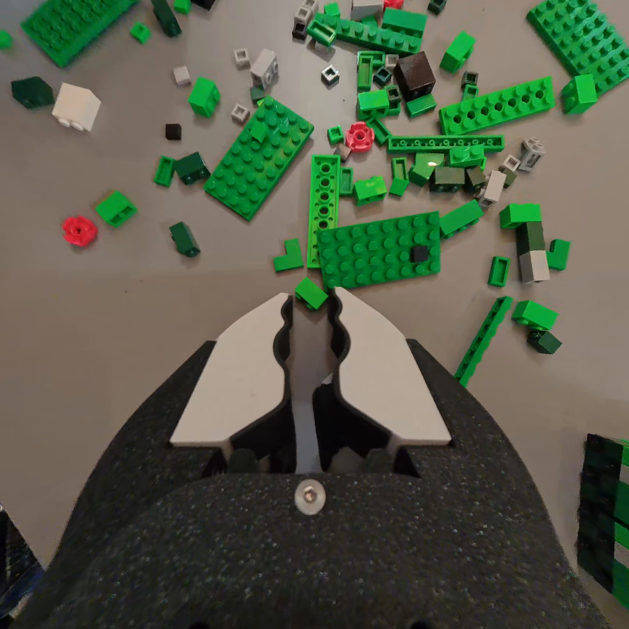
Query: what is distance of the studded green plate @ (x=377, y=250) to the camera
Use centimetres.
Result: The camera is 14.3cm from the studded green plate @ (x=377, y=250).
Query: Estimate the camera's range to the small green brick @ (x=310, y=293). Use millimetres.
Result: Looks like 139mm.
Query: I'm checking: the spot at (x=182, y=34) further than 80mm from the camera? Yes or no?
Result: Yes
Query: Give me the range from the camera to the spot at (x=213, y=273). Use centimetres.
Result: 14.8cm from the camera.
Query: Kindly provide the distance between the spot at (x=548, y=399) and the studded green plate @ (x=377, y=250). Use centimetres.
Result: Estimated: 12.2cm.
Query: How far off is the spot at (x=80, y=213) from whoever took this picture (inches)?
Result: I'd estimate 5.9in.
